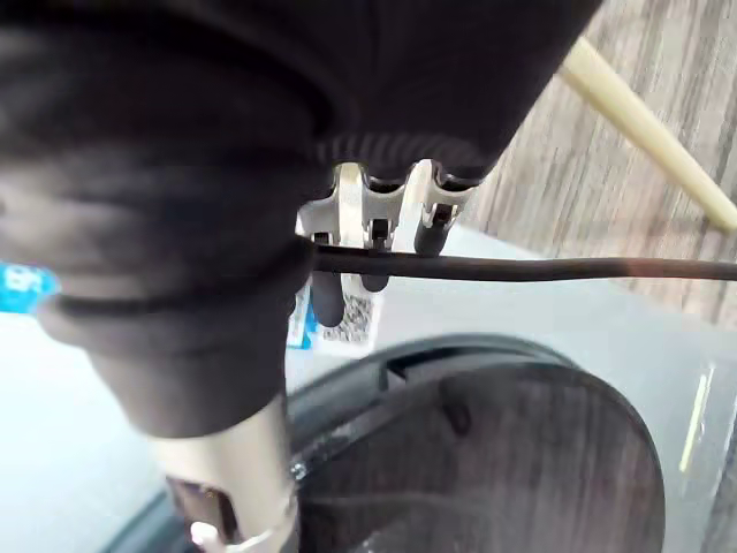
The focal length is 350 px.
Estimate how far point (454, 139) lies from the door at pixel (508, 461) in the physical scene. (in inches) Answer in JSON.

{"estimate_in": 7}

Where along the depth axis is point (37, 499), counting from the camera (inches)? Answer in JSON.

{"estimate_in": 4}

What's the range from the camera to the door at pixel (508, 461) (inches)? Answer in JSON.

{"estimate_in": 7}

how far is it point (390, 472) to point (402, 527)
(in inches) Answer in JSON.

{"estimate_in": 1}

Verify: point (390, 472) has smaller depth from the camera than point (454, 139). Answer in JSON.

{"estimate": false}

